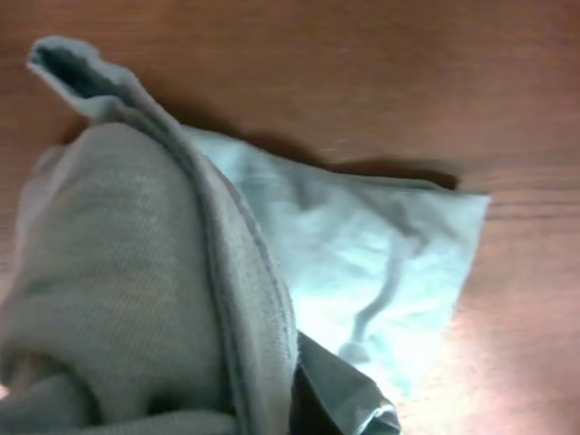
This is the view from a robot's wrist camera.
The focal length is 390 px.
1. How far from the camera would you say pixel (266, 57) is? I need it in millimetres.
The camera is separated from pixel (266, 57) by 202 millimetres.
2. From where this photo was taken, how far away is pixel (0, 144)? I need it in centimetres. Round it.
The distance between the lens and pixel (0, 144) is 18 centimetres.
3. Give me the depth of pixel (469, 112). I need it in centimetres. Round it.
Seen from the camera, pixel (469, 112) lies at a depth of 24 centimetres.
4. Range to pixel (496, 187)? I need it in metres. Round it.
Pixel (496, 187) is at a depth of 0.27 metres.
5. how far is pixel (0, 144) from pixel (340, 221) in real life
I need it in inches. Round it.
The Euclidean distance from pixel (340, 221) to pixel (0, 144) measures 7 inches.
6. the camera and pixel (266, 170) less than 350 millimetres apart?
Yes.
